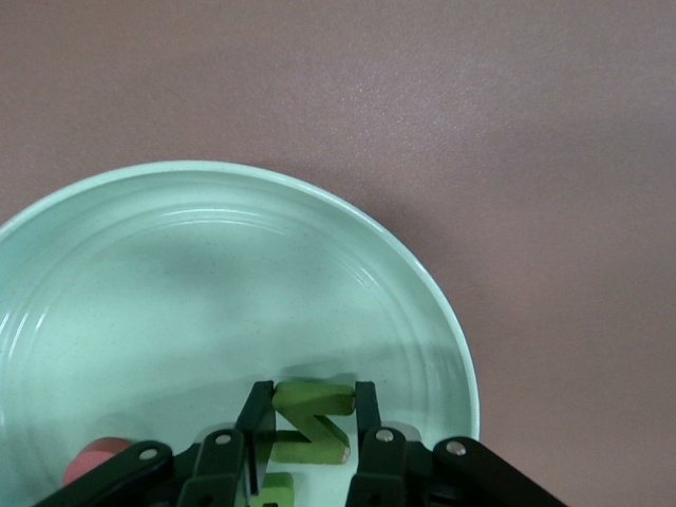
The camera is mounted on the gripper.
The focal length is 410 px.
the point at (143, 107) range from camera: 5.9 inches.
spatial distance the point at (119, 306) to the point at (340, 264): 3.4 inches.
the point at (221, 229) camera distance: 6.1 inches.
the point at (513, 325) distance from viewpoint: 6.8 inches.
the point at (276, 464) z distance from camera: 6.8 inches.
